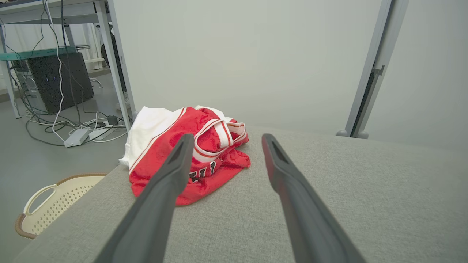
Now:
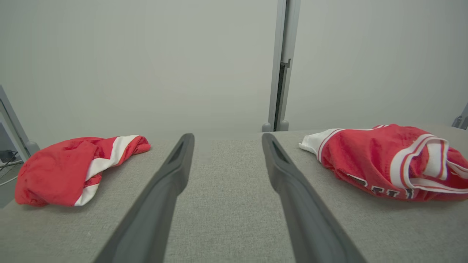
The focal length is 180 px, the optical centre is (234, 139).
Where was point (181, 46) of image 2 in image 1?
[272, 46]
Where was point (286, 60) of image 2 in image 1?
[378, 67]
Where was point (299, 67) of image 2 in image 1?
[394, 75]
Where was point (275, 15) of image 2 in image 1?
[376, 19]
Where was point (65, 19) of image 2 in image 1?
[182, 18]
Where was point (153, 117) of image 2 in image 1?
[233, 108]
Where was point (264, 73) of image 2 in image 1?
[352, 78]
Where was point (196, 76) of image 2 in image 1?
[280, 75]
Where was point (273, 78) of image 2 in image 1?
[360, 84]
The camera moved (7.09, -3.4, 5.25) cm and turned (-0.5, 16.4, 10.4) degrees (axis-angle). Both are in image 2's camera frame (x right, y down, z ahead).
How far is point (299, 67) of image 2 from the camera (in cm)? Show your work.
Same point in image 1: (394, 75)
Lens distortion: too large to triangulate
Depth by eye: about 71.4 cm
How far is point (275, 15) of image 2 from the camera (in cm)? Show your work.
Same point in image 1: (376, 19)
Lens distortion: too large to triangulate
Depth by eye: about 61.4 cm
